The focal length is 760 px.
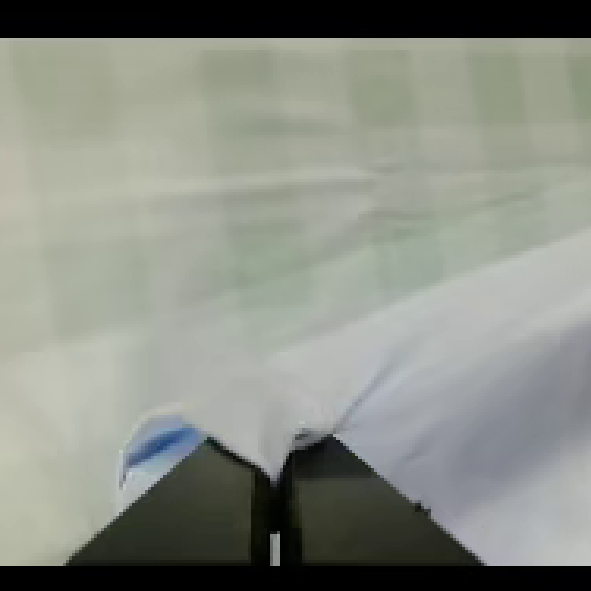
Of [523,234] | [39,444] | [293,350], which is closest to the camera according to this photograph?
[39,444]

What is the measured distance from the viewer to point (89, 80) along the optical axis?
1.004 feet

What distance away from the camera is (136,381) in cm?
30.2

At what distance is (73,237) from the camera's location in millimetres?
296

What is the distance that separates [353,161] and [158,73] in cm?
10.0

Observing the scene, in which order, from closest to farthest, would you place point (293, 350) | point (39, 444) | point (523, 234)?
point (39, 444)
point (293, 350)
point (523, 234)

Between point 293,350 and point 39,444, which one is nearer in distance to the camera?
point 39,444

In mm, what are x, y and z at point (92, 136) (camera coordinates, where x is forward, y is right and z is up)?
(304, -82, 64)

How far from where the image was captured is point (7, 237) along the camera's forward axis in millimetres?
284

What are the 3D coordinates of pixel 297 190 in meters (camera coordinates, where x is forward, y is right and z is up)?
(0.347, 0.001, 0.048)

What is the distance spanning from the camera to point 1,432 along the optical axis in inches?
10.83

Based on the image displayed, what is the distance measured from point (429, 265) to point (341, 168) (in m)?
0.07

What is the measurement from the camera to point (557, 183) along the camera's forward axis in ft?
1.40

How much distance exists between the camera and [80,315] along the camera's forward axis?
294 millimetres

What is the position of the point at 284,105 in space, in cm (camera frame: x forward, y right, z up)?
(34.8, -0.5, 8.7)

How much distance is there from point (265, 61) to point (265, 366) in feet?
0.45

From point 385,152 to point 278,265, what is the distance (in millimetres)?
84

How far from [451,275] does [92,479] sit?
202 millimetres

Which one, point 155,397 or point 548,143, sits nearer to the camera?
point 155,397

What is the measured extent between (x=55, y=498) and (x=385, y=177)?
20.9cm

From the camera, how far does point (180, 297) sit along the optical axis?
0.32m

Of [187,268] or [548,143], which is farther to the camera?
[548,143]

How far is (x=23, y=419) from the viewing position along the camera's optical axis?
27.9 centimetres
